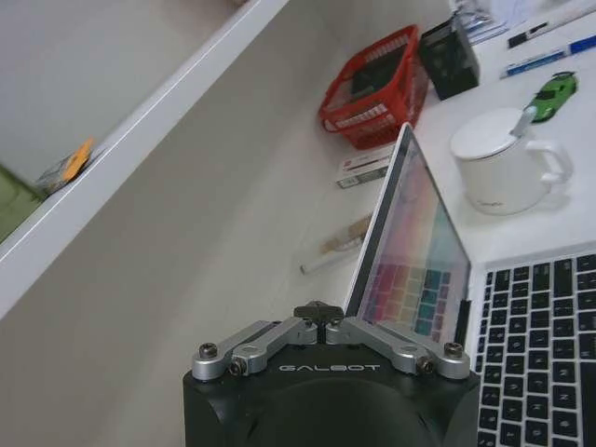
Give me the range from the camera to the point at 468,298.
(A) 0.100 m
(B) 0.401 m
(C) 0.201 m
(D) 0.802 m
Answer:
B
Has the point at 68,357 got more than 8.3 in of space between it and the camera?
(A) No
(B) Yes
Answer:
B
